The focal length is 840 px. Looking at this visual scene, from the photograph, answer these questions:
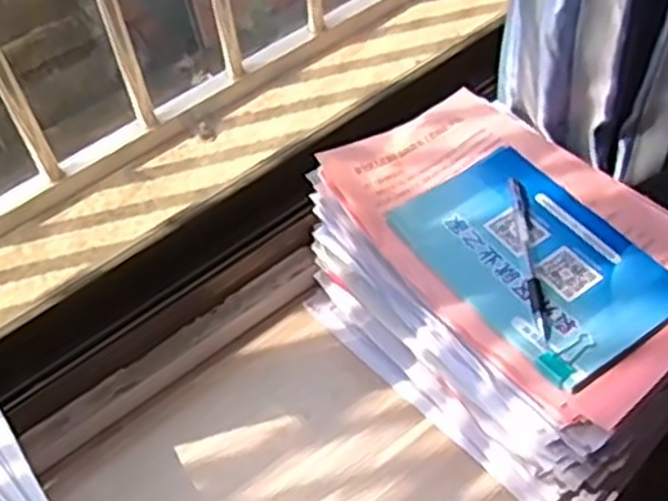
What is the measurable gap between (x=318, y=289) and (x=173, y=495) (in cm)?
23.4

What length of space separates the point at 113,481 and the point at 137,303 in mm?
156

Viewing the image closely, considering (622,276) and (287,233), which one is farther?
(287,233)

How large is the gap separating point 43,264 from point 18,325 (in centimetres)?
15.0

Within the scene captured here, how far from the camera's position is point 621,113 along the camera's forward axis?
2.518 ft

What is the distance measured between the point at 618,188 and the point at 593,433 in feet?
0.805

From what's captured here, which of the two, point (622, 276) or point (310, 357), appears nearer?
point (622, 276)

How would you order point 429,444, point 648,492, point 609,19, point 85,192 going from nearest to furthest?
point 609,19 < point 429,444 < point 85,192 < point 648,492

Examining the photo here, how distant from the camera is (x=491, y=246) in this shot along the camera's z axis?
2.317 ft

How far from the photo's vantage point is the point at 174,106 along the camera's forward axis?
37.23 inches

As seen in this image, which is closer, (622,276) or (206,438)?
(622,276)

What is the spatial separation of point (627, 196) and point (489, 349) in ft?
0.674

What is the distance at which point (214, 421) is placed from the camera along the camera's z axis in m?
0.768

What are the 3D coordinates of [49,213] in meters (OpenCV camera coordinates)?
(-0.299, -0.039, 0.877)

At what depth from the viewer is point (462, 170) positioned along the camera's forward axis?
0.770 meters

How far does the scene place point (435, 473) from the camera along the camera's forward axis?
0.718m

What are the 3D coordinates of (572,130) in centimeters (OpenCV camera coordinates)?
(23.0, -11.6, 81.1)

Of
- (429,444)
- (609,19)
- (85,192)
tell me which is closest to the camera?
(609,19)

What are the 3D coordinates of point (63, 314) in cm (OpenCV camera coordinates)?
(-23.4, 5.6, 72.3)

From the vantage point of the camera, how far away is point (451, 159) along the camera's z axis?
0.788 metres

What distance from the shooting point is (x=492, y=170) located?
2.493ft

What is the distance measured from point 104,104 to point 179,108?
0.694 ft

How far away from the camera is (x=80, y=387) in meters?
0.732
